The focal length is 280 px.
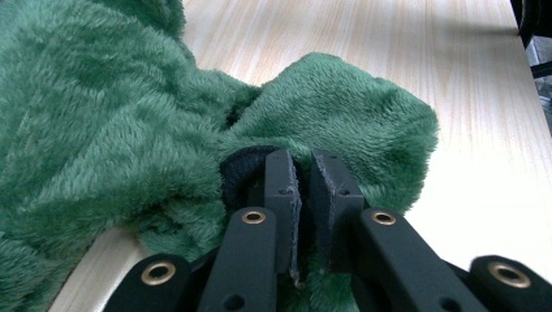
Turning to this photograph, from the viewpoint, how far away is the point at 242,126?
10.4cm

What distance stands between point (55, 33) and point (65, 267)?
81 millimetres

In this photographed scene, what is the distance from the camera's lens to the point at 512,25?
0.238 meters

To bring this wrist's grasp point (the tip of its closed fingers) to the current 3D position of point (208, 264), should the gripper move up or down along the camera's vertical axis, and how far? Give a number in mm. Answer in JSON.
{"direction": "down", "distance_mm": 17}

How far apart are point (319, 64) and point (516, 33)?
23.6cm

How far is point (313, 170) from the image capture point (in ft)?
0.301

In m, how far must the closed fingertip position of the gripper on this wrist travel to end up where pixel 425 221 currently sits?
0.069

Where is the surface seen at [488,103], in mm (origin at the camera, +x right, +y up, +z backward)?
(139, 35, -183)

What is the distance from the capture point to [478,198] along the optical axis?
14.4 centimetres

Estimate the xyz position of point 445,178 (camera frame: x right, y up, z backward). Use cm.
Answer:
(8.9, -1.2, -14.8)

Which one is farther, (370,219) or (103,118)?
(103,118)

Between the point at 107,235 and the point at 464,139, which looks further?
the point at 464,139

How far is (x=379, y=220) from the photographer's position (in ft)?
0.224

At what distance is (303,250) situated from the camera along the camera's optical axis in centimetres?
9.3

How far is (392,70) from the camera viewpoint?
0.188m

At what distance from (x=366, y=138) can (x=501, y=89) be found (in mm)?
164

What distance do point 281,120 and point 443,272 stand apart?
66 millimetres

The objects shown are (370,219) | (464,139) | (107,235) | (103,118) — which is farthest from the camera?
(464,139)

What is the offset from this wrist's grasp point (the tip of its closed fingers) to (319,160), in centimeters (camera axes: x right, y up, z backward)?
(0.4, 0.6, 2.3)

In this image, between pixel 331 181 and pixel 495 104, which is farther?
pixel 495 104

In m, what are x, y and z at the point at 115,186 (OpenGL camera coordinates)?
(-0.046, -0.009, -0.080)

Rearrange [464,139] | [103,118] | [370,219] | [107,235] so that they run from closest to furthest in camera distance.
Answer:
[370,219]
[103,118]
[107,235]
[464,139]

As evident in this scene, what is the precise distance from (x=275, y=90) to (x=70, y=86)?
6.5cm

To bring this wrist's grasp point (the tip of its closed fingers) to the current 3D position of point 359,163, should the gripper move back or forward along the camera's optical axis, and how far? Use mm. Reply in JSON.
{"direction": "back", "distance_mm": 18}

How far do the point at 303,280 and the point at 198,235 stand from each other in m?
0.037

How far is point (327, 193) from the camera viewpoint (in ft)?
0.256

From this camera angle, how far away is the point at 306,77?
10.0 cm
